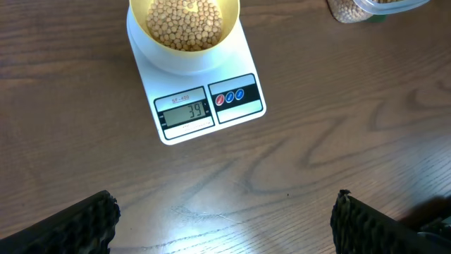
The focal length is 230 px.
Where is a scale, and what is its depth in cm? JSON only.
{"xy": [202, 102], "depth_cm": 30.6}
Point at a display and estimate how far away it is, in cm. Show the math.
Position in the image: (190, 112)
Endpoints: (165, 119), (203, 108)
Size in pixels = √((203 − 165)² + (119 − 108)²) = 40 px
Physical size ≈ 5.1 cm
Distance from the camera = focal length × physical size / size in pixels = 230 × 5.1 / 40 = 29.3 cm
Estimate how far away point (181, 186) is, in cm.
30.9
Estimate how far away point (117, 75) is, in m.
0.31
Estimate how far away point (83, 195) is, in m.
0.28
